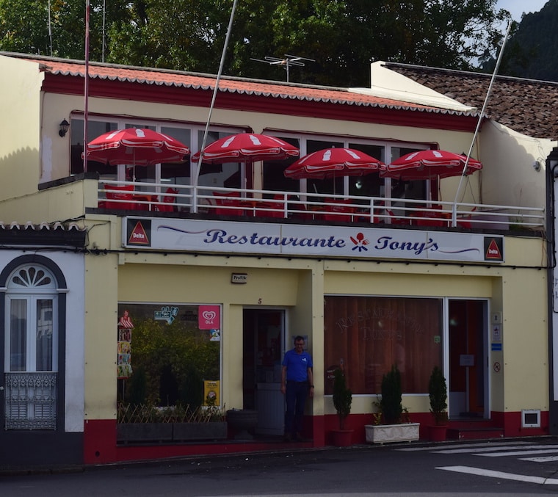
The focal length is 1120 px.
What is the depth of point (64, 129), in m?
20.844
